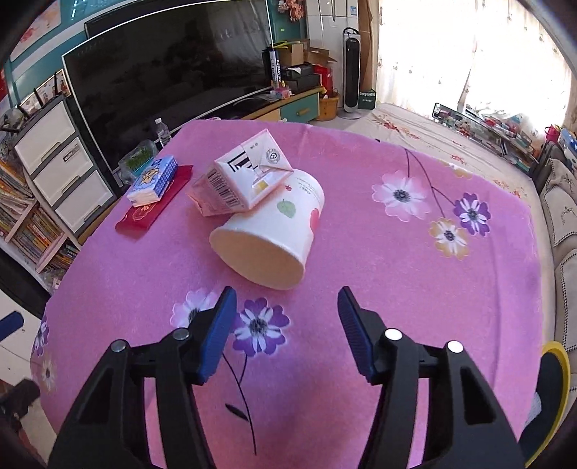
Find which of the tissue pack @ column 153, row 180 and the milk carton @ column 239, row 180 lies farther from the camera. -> the tissue pack
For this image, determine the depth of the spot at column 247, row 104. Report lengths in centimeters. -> 136.2 centimeters
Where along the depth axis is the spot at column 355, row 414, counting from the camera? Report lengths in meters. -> 0.112 meters
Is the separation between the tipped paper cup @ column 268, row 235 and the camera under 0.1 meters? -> no
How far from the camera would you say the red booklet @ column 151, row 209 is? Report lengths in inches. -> 9.8 inches
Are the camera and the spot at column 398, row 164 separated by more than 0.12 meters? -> yes
